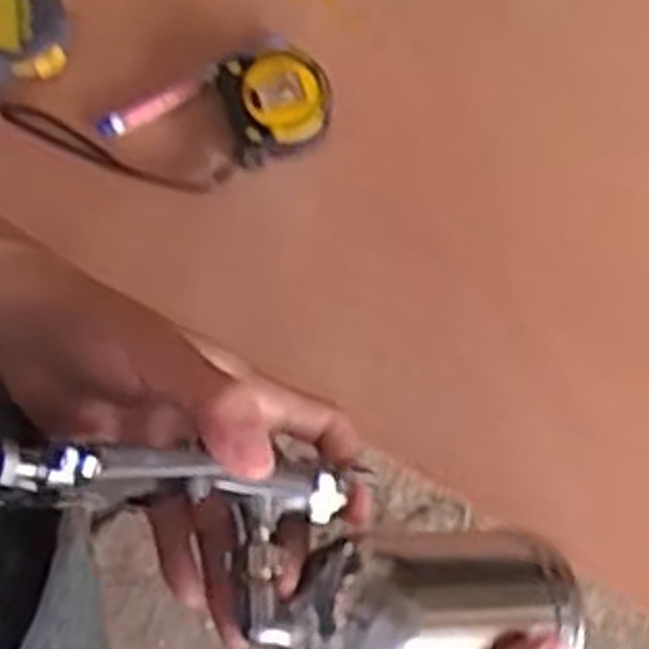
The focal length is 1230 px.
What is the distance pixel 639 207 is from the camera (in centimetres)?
76.9

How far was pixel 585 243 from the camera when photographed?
769mm

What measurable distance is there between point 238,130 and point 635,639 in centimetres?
91.4

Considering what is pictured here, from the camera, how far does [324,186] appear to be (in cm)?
78.5

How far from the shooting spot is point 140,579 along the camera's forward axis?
1433 millimetres

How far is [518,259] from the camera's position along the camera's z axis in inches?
30.42

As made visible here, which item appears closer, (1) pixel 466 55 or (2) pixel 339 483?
(2) pixel 339 483

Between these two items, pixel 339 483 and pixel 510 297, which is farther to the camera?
pixel 510 297

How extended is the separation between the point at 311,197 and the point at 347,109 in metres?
0.06

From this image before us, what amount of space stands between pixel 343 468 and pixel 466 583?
0.238 ft

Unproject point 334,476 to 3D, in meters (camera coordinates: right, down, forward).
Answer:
(0.004, 0.061, 0.490)

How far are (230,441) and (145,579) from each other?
3.461 feet

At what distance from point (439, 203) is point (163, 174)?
0.578 ft

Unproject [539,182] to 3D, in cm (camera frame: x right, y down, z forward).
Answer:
(13.7, -9.1, 78.0)

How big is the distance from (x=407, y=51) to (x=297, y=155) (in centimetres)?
10.9

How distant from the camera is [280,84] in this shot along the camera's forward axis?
0.76 metres

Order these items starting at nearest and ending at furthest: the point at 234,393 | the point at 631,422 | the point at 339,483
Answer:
the point at 234,393 → the point at 339,483 → the point at 631,422

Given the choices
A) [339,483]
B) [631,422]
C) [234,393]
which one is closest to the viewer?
[234,393]

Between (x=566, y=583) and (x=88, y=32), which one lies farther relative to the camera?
(x=88, y=32)

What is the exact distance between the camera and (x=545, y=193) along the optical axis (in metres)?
0.78

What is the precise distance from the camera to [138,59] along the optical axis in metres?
0.79

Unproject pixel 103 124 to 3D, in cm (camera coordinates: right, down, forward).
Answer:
(-14.1, -12.8, 78.1)

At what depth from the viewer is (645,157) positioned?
2.543 feet
